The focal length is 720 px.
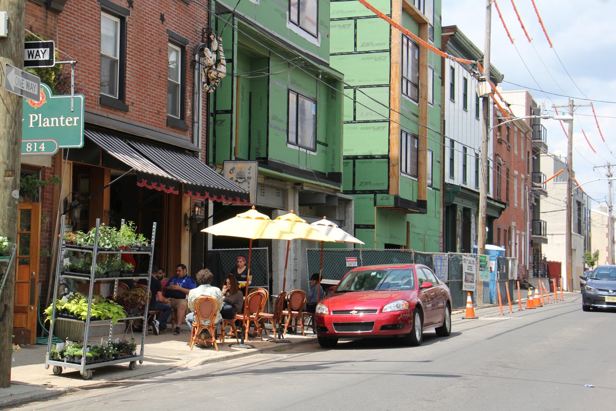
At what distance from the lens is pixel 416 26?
28.8 metres

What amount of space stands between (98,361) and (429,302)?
6.70 m

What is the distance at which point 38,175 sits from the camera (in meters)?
12.1

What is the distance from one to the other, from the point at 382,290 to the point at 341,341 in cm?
184

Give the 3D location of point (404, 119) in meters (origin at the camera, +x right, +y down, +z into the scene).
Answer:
(3.60, -3.22, 26.89)

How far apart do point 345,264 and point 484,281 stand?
1018cm

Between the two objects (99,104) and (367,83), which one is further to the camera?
(367,83)

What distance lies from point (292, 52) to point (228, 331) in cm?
852

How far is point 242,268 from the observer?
1508 cm

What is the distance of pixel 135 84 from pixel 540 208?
188ft

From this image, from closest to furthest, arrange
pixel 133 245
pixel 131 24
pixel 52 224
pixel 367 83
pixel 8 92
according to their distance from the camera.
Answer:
pixel 8 92, pixel 133 245, pixel 52 224, pixel 131 24, pixel 367 83

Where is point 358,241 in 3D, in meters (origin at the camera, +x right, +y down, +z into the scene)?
(1.07, 0.75, 15.17)

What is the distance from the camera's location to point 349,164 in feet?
86.8

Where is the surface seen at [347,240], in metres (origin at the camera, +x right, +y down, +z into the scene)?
(0.82, 0.73, 14.89)

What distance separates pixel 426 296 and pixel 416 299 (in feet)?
2.31

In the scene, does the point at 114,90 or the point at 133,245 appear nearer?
the point at 133,245

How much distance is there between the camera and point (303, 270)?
841 inches

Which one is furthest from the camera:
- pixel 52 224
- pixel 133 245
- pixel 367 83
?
pixel 367 83

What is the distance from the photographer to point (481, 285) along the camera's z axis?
27203 mm

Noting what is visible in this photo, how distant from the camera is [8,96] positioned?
27.3 ft

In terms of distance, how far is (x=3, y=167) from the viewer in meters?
8.24

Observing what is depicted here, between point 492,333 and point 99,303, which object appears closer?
point 99,303

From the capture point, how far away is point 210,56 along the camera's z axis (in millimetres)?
16453
